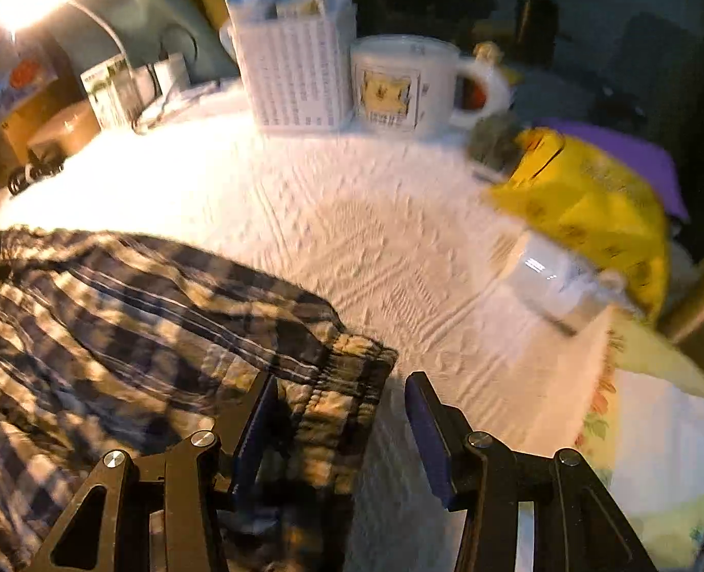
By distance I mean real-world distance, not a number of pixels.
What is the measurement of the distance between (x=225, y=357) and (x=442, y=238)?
14.5 cm

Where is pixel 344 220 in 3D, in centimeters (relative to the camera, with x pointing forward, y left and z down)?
(20.7, 0.5, -4.3)

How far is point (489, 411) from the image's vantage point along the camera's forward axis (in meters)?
0.133

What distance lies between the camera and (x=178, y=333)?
13.1 cm

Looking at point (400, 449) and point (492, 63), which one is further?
point (492, 63)

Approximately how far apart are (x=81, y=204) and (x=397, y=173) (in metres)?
0.339

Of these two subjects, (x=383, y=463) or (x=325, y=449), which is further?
(x=383, y=463)

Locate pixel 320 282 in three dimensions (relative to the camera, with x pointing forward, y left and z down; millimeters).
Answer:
(180, 18, -2)

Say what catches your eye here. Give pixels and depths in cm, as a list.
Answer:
- bare white cloth [370,228]: 20.2 cm
- mug [405,85]: 21.8 cm
- pants [140,330]: 13.4 cm

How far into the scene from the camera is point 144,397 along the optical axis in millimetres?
116

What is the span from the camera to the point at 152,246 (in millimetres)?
166

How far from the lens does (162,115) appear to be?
0.312 metres

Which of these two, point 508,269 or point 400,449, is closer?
point 400,449

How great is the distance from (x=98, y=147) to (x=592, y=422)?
1.905ft

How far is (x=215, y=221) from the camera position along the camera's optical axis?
216 mm

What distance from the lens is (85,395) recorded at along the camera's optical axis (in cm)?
10.9

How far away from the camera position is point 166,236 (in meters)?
0.213

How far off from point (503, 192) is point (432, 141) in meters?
0.112
